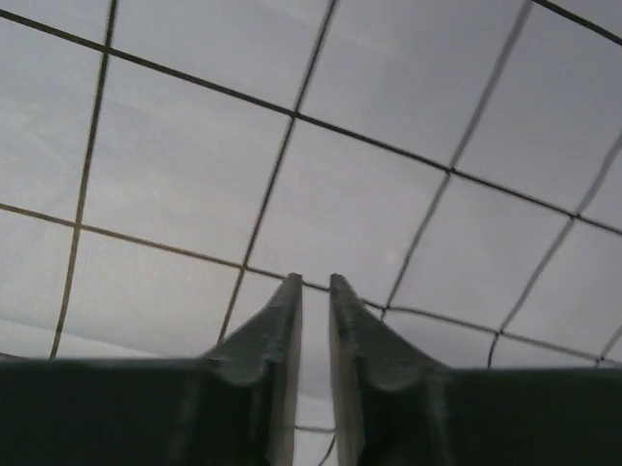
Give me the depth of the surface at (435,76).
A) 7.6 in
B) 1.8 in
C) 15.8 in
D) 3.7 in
A) 7.6 in
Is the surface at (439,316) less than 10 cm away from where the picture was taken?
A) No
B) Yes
A) No
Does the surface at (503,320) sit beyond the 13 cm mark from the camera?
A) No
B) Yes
B) Yes
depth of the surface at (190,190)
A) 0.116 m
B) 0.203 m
B) 0.203 m
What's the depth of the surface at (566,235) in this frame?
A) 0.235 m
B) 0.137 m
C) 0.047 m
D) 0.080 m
A) 0.235 m
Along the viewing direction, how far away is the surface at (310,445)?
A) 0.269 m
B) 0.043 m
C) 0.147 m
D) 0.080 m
A) 0.269 m
